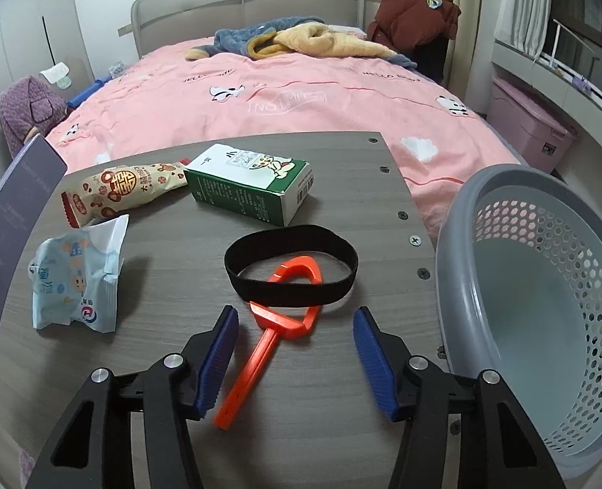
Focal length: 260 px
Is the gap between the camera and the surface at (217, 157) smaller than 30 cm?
yes
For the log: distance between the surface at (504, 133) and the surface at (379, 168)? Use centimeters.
191.2 cm
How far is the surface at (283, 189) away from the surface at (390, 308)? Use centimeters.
8.8 cm
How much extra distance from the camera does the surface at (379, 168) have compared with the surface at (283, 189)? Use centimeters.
5.8 cm
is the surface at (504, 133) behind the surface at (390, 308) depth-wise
yes
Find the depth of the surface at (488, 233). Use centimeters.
22.4 cm
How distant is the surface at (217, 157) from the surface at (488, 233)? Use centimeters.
26.7 cm
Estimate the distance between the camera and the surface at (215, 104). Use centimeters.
45.6 cm
